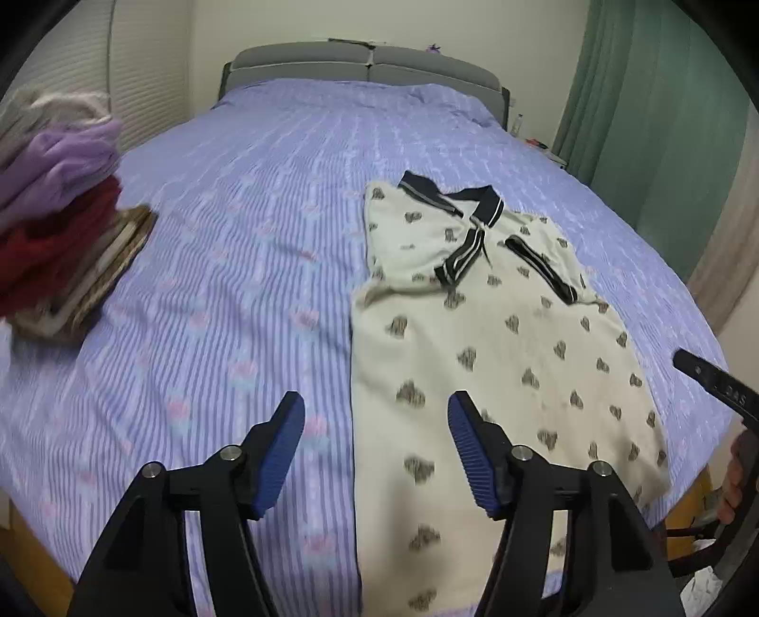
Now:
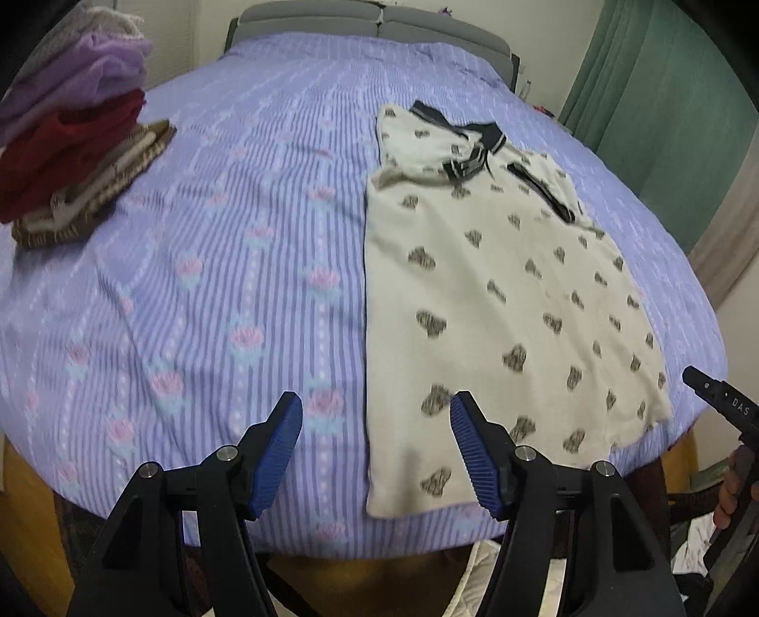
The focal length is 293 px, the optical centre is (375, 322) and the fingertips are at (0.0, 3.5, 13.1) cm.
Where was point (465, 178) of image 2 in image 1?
[459, 279]
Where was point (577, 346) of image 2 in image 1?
[571, 456]
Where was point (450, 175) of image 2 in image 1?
[443, 281]
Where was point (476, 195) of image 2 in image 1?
[471, 300]
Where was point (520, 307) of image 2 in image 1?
[514, 429]
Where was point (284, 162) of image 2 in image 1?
[266, 268]
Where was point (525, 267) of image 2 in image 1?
[522, 379]
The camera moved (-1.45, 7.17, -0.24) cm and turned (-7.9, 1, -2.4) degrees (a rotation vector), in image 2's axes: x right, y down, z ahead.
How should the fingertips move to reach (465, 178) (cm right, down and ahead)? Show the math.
In image 1: (459, 279)
Lens distortion: too large to triangulate
Estimated depth ~ 26.7 cm
Right of the camera ~ 9.3 cm
Down from the camera ~ -14.9 cm
Offset = (right, down, depth) - fingertips = (9.3, -14.9, 26.7) - (0.0, 3.5, 13.1) = (9.3, -18.4, 13.6) cm
If I closed now, would that point be between the fingertips? no
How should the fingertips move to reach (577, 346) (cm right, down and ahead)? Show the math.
In image 1: (571, 456)
Lens distortion: too large to triangulate
Estimated depth ~ 20.6 cm
Right of the camera ~ 17.2 cm
Down from the camera ~ 2.1 cm
Offset = (right, down, depth) - fingertips = (17.2, 2.1, 20.6) - (0.0, 3.5, 13.1) = (17.2, -1.4, 7.5) cm
If I closed now, would that point be between the fingertips? no
